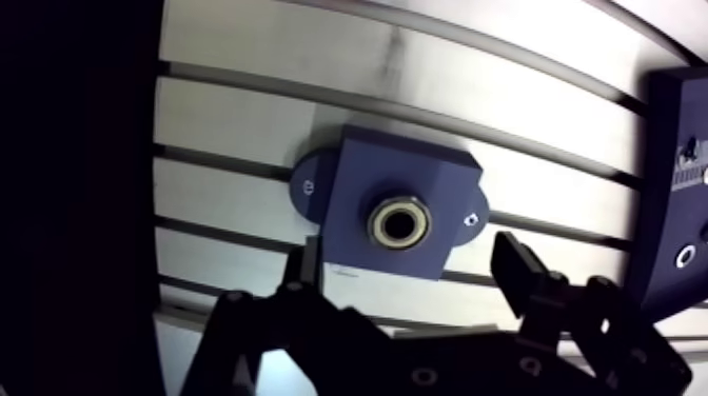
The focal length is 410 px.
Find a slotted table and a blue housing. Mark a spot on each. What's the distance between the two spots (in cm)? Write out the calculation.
Slotted table: at (421, 64), depth ≈ 19.9 cm
Blue housing: at (369, 174), depth ≈ 20.2 cm
Gap in the image plane ≈ 6.4 cm
Depth gap = 20.2 - 19.9 = 0.3 cm
Total distance = sqrt(gap in the image plane^2 + depth gap^2) = sqrt(6.4^2 + 0.3^2) = 6.4 cm
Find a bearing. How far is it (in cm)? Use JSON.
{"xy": [381, 223], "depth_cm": 20.7}
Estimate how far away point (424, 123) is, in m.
0.220
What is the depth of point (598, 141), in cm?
21.6
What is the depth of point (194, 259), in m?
0.260
